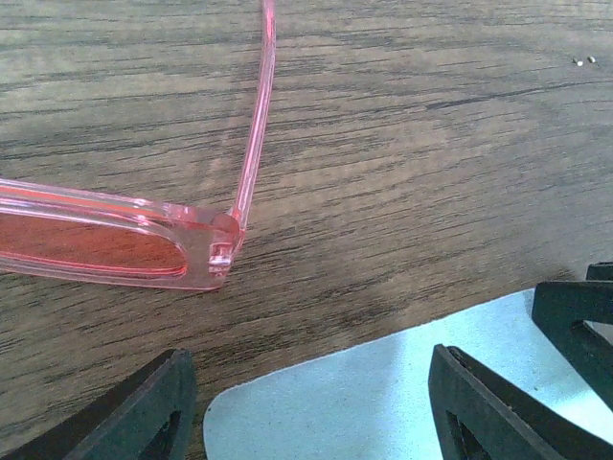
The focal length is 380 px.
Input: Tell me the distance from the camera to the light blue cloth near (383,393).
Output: 111 mm.
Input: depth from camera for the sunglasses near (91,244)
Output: 100 mm.
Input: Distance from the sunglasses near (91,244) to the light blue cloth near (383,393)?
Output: 93 mm.
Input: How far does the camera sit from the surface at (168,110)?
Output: 112 mm.
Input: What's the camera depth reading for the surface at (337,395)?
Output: 108 mm.
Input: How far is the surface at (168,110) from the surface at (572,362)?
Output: 145 mm.
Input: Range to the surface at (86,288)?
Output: 97 mm.
